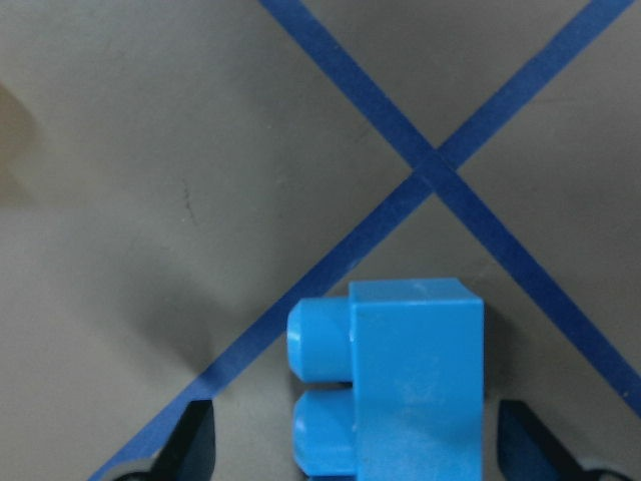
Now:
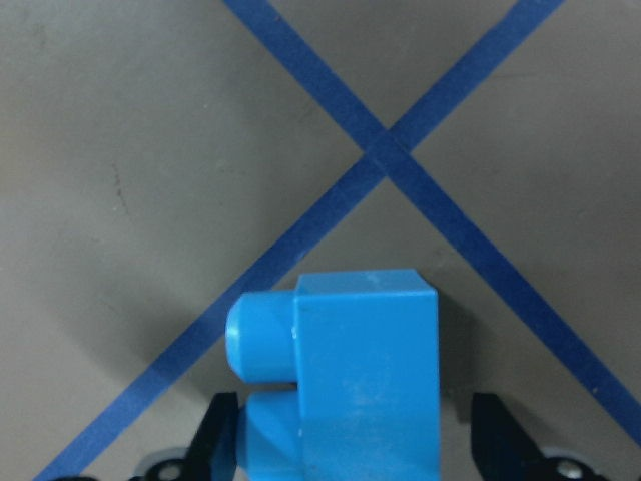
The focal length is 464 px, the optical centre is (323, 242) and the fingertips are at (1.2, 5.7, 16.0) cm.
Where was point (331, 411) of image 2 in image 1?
[383, 409]
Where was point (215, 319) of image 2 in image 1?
[273, 321]
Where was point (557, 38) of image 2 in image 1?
[595, 66]
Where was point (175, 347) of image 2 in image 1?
[236, 347]
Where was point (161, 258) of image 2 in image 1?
[225, 265]
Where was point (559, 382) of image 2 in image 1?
[591, 386]
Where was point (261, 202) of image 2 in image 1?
[317, 215]
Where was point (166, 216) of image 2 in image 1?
[230, 227]
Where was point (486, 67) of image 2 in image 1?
[528, 92]
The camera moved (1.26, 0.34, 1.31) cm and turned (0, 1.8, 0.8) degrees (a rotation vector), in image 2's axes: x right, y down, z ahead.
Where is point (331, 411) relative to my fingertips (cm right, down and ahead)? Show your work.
Match in image 1: (383, 409)
Lens distortion: small
Corrected for the turn = (383, 409) rotated by (0, -1.8, -0.8) degrees = (371, 408)
Disparity in x = 371 - 331 = 40 px
Pixels from centre = 371 - 323 = 48 px
Depth = (focal length * move right - pixels from centre * move ahead) / disparity = (464 * 1.26 - 48 * 1.31) / 40 = (584.64 - 62.88) / 40 = 521.76 / 40 = 13.0 cm
Right of the camera = (x - centre x) * depth / focal length = (331 - 323) * 13.0 / 464 = 0.2 cm
Down from the camera = (y - centre y) * depth / focal length = (411 - 242) * 13.0 / 464 = 4.7 cm
Offset = (right, down, depth) - fingertips = (0.2, 4.7, 13.0) - (1.2, 5.7, 16.0) = (-1.0, -1.0, -3.0) cm
If I closed now, would that point be between the fingertips? maybe
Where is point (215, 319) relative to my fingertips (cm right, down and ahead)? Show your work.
Match in image 1: (273, 321)
Lens distortion: small
Corrected for the turn = (273, 321) rotated by (0, -1.8, -0.8) degrees = (259, 322)
Disparity in x = 259 - 215 = 44 px
Pixels from centre = 259 - 323 = -64 px
Depth = (focal length * move right - pixels from centre * move ahead) / disparity = (464 * 1.26 - (-64) * 1.31) / 44 = (584.64 - (-83.84)) / 44 = 668.48 / 44 = 15.2 cm
Right of the camera = (x - centre x) * depth / focal length = (215 - 323) * 15.2 / 464 = -3.5 cm
Down from the camera = (y - centre y) * depth / focal length = (319 - 242) * 15.2 / 464 = 2.5 cm
Offset = (right, down, depth) - fingertips = (-3.5, 2.5, 15.2) - (1.2, 5.7, 16.0) = (-4.7, -3.2, -0.8) cm
If I closed now, would that point be between the fingertips? no
